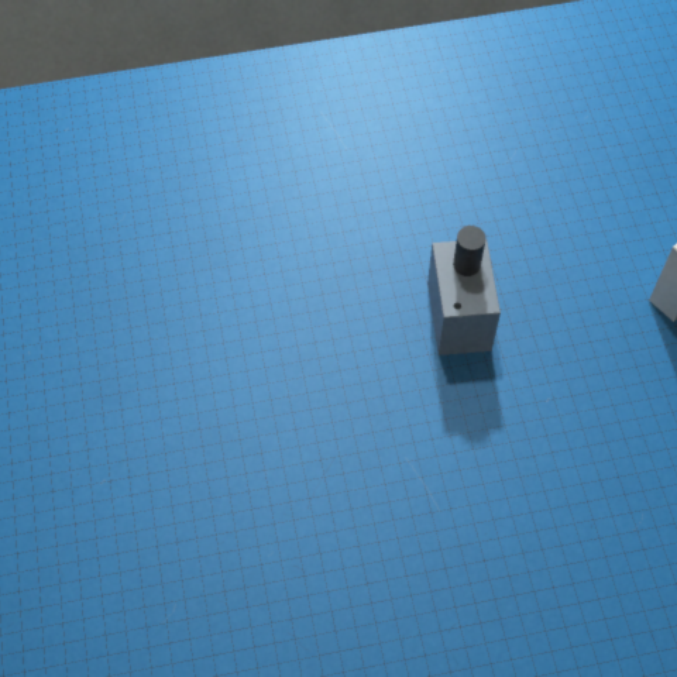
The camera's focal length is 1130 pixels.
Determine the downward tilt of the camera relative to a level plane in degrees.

61

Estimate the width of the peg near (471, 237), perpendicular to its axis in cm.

1.9

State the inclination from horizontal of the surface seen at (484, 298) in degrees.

0

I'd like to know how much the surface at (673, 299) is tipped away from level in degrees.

90

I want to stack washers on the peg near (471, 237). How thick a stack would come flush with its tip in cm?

3.2

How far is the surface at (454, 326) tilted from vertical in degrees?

0

